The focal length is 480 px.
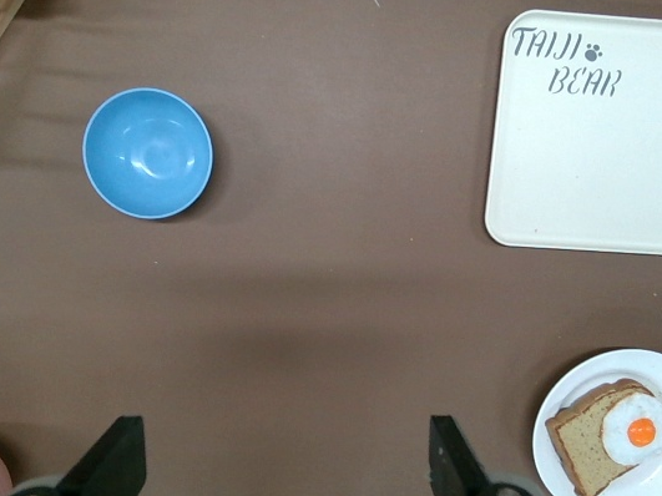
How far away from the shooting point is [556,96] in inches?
22.05

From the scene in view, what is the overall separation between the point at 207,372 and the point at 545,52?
21.55 inches

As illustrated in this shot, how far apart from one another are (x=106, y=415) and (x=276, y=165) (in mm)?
374

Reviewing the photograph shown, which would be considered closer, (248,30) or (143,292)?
(248,30)

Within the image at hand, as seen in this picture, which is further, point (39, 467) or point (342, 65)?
point (39, 467)

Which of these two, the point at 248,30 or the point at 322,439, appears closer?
the point at 248,30

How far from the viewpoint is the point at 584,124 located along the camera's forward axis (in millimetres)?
566

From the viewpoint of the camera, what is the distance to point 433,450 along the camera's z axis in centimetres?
14.4

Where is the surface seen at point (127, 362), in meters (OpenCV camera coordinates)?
(-0.248, 0.139, 0.583)

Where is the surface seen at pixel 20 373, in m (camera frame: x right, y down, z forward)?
(-0.380, 0.154, 0.579)

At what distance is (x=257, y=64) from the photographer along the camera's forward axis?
21.29 inches

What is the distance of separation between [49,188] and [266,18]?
0.32m

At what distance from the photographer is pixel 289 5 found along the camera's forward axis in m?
0.53

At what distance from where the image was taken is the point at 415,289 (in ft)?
1.92

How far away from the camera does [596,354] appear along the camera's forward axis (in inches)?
23.98

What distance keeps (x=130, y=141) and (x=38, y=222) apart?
0.15 meters

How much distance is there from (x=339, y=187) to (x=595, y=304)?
347 mm

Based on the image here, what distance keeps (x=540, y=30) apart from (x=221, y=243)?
17.35 inches

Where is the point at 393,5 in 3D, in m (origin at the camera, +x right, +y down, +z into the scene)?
(0.070, -0.273, 0.539)

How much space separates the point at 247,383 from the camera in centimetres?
59.3

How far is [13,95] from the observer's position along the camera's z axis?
0.53 metres
